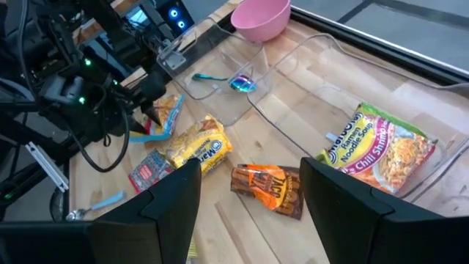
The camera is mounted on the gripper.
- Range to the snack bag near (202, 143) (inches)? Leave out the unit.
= 17.6
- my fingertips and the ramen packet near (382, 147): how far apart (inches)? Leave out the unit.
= 10.5
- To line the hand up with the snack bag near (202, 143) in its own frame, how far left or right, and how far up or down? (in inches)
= 2.7 to the left / 4.8 down
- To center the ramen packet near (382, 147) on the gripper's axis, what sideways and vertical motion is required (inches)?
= 7.1 to the right / 2.8 down
